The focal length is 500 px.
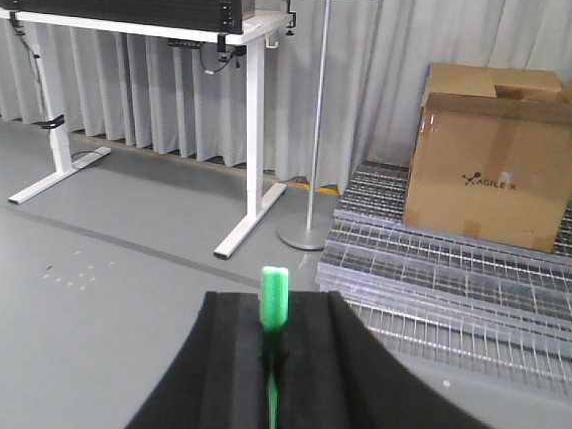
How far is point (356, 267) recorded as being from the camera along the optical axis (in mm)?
1723

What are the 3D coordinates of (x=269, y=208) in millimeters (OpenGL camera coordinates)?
(-76, 25, -2252)

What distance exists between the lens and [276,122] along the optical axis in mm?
2386

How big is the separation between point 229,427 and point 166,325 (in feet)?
5.272

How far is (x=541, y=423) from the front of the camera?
1375mm

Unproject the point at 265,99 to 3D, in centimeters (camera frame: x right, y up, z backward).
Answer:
(-9.9, 55.3, -235.4)

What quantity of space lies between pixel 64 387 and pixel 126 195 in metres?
1.096

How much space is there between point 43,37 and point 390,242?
1720mm

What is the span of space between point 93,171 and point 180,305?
116.5 cm

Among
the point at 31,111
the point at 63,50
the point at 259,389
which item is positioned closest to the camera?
the point at 259,389

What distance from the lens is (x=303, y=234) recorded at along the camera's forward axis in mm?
2066

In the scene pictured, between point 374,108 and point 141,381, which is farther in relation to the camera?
point 374,108

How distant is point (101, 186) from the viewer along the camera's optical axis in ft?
7.802

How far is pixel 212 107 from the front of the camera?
8.049 feet

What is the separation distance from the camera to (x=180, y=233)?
2.059 meters

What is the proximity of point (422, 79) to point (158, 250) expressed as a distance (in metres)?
1.336

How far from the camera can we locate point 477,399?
4.691 feet

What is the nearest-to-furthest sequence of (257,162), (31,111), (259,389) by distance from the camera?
(259,389) < (257,162) < (31,111)

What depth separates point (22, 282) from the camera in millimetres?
1747

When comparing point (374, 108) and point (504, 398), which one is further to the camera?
point (374, 108)

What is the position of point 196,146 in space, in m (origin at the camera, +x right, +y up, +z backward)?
(-0.469, 0.358, -2.583)

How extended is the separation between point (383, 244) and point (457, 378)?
49.7 centimetres

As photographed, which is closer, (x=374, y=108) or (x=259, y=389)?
(x=259, y=389)
